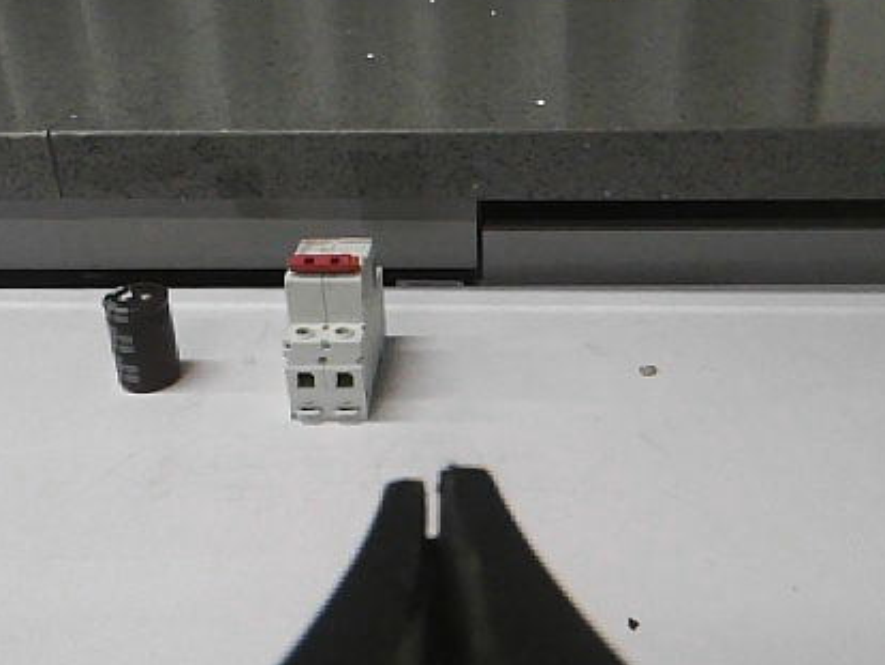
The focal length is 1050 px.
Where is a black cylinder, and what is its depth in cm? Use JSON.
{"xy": [144, 336], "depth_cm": 49.8}
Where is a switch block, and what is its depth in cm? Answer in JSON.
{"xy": [334, 332], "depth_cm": 46.9}
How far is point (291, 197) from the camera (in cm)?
57.0
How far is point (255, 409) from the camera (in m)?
0.493
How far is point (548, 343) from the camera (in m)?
0.539
